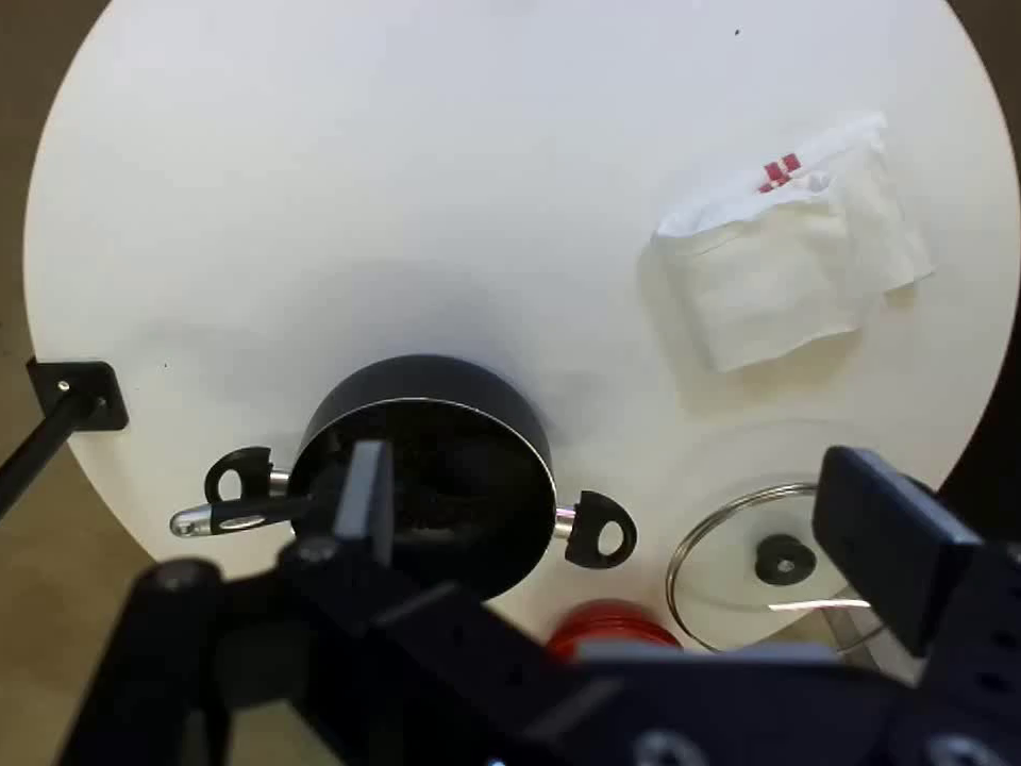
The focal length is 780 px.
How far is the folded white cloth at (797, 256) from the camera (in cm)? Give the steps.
True size ≈ 16.4 cm
Edge pixels: (760, 166), (831, 336)
Apparent size = sqrt((831 - 760)^2 + (336 - 166)^2) = 184 px
Distance from the camera = focal length * true size / apparent size = 780 * 16.4 / 184 = 69.5 cm
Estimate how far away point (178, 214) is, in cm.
67.8
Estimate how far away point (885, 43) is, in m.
0.59
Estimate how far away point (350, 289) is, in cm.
70.6
